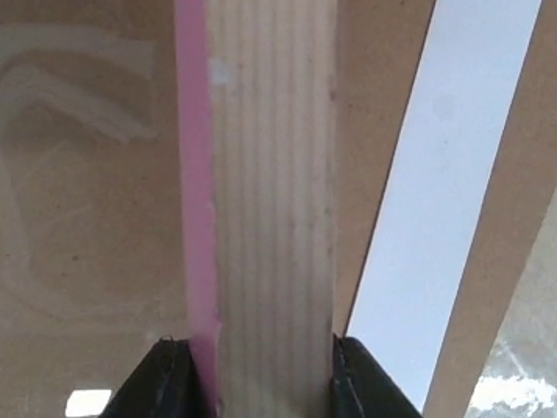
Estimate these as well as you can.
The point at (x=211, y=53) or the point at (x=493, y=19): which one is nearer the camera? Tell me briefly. the point at (x=211, y=53)
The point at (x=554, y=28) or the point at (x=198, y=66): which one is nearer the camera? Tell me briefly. the point at (x=198, y=66)
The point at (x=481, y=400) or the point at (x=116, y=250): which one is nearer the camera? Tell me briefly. the point at (x=116, y=250)
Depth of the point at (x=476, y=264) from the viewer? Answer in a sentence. It's roughly 160 mm from the lens.
